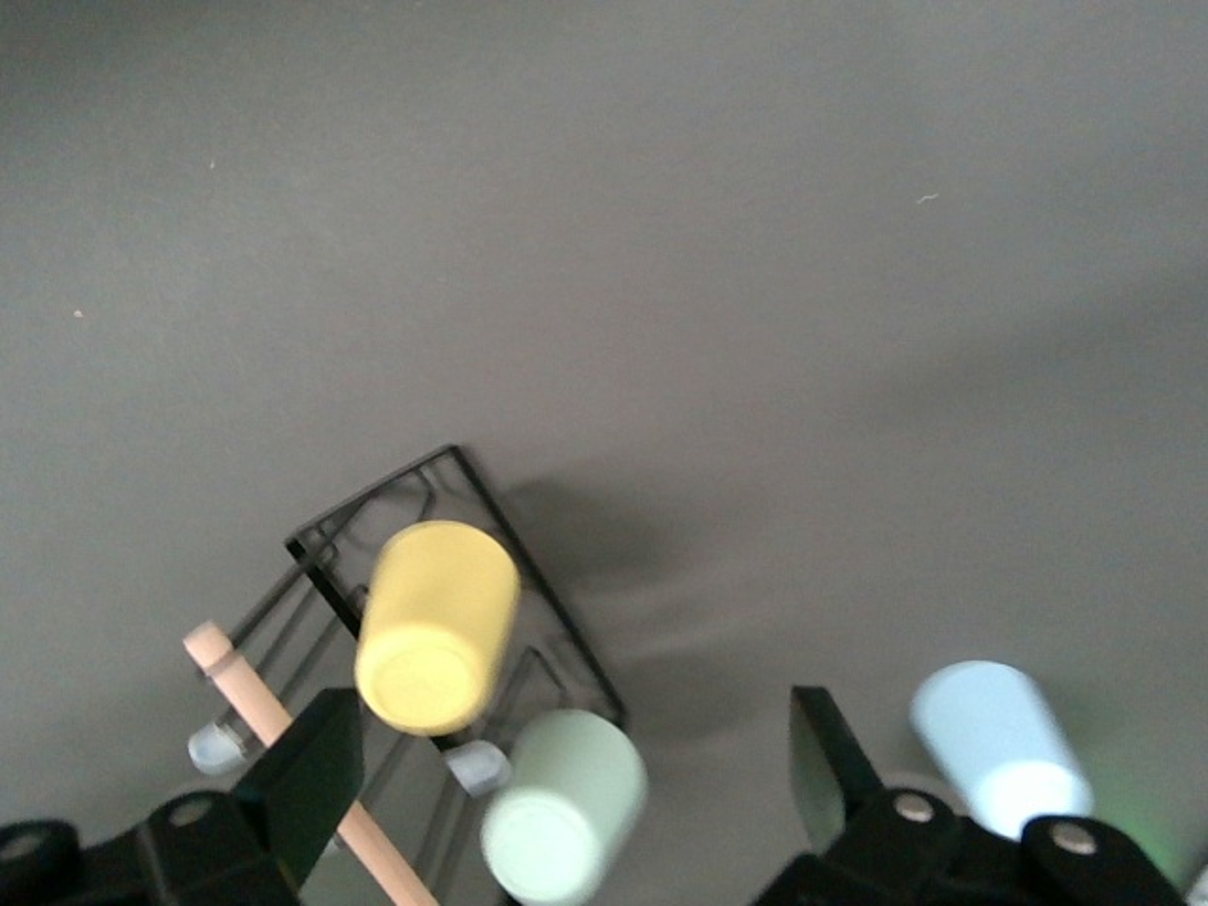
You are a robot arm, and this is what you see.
Query: From where this photo was taken, how far away is the yellow cup? Give it in metres.
Result: 0.351 m.
Query: Set the gripper width for the yellow cup: how wide is it? Give it in metres.
Result: 0.067 m.
